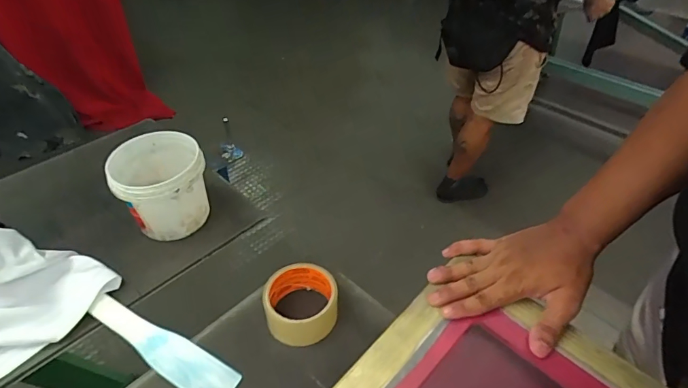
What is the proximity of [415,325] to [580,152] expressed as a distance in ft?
6.576

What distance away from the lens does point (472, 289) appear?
18.47 inches

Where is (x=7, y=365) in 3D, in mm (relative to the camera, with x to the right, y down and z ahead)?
(-398, 202, 494)

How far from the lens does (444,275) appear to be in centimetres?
49.0

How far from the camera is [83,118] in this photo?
2.214 m

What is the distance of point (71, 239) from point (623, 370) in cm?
71.8

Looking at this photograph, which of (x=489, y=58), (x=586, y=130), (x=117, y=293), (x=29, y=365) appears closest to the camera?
(x=29, y=365)

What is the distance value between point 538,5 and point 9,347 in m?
1.337

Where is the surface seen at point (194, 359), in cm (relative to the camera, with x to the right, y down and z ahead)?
(-17.7, 19.6, 49.8)

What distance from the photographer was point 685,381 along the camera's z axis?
439 millimetres

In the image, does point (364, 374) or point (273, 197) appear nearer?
point (364, 374)

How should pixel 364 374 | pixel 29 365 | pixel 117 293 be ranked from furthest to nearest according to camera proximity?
pixel 117 293, pixel 29 365, pixel 364 374

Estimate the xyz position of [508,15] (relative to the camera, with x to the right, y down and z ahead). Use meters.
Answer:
(0.490, -0.533, 1.265)

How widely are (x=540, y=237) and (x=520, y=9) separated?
0.935 metres

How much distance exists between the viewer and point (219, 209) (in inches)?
26.13

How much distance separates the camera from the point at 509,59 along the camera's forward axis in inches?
49.98

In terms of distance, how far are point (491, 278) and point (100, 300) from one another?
0.491 m

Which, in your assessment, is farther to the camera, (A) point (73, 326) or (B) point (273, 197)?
(B) point (273, 197)

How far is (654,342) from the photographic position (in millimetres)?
631

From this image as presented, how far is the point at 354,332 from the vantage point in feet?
1.747

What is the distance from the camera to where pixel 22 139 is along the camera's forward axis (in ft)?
6.766

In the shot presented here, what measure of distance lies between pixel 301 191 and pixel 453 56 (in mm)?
934

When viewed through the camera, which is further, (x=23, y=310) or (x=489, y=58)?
(x=489, y=58)
